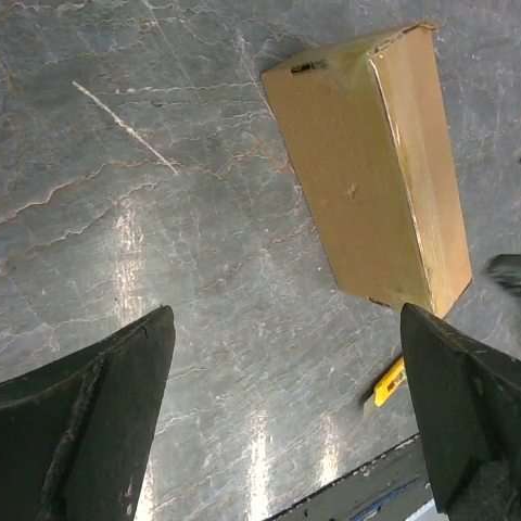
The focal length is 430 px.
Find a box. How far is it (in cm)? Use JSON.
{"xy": [356, 103], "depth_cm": 22.8}
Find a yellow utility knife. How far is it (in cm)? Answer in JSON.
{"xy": [395, 377], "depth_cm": 42.4}
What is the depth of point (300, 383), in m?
0.353
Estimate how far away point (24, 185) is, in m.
0.203
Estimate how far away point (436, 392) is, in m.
0.112
